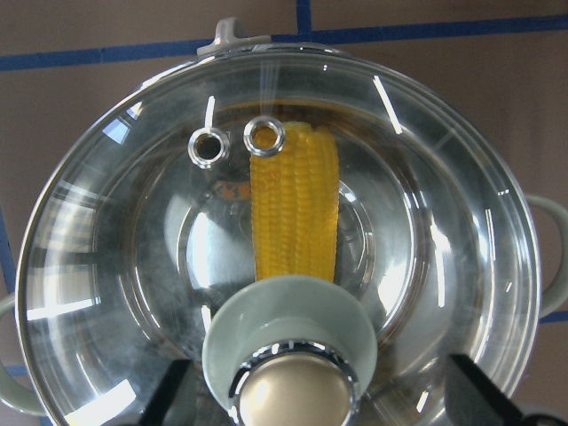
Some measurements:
> the depth at point (466, 74) (centimeters)? Roughly is fine. Write numbers in words.
thirty centimetres
> What's the distance between point (245, 397) and point (64, 114) (centimeters)? Roughly is fine. Write numbers in words.
twenty-five centimetres
> Which is the more faraway one, point (64, 114) or point (242, 381)?
point (64, 114)
> Give me the depth of point (257, 70). Measure in centimeters. Roughly is fine. Write numbers in words.
seventeen centimetres
> Looking at this photo, would you say point (277, 118) is nearer to the camera than point (245, 397)? True or false?
false
> Range to point (84, 203) (centimeters)? Roughly is fine. Write numbers in words.
eighteen centimetres
